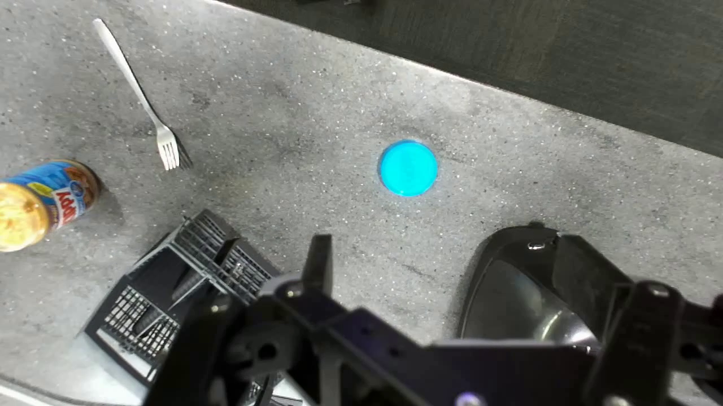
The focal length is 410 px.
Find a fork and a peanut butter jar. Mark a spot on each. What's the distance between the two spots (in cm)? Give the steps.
Fork: at (166, 138), depth ≈ 52.0 cm
Peanut butter jar: at (51, 199), depth ≈ 46.3 cm
Gap in the image plane ≈ 12.7 cm
Depth gap = 52.0 - 46.3 = 5.7 cm
Total distance = √(gap in the image plane² + depth gap²) = √(12.7² + 5.7²) = 13.9 cm
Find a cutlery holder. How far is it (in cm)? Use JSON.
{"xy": [197, 237], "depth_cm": 49.7}
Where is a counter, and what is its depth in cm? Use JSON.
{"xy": [282, 84], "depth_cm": 50.3}
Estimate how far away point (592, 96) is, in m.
1.571
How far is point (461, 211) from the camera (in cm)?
57.5
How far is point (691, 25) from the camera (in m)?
1.479
